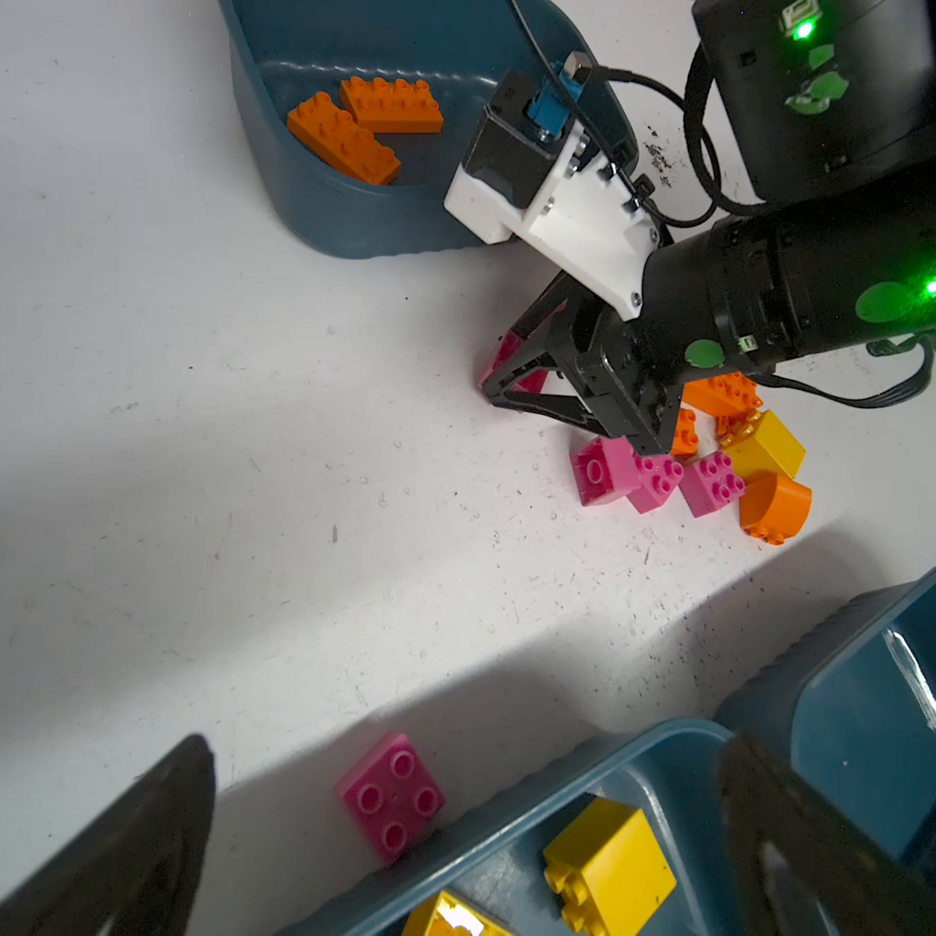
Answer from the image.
Prompt: Left or right of the gripper: the pink square lego seen at column 388, row 791?
A) right
B) left
Response: B

Prompt: Which is closest to the gripper fingers — the square yellow brick seen at column 611, row 879 or the pink brick seen at column 606, row 473?
A) the pink brick
B) the square yellow brick
Response: B

Prompt: What distance separates the pink square lego seen at column 388, row 791 from the camera?
A) 13.8 inches
B) 8.2 inches
Response: B

